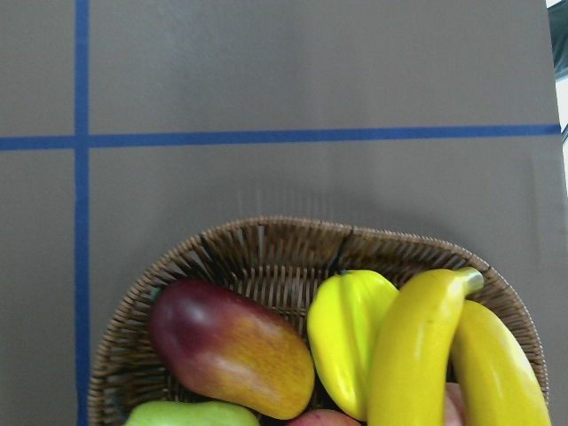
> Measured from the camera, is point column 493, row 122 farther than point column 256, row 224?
Yes.
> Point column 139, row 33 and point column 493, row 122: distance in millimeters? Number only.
284
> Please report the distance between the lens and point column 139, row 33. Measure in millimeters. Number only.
308
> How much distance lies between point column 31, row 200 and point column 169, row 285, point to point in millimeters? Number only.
129
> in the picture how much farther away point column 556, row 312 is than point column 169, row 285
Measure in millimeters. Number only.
69
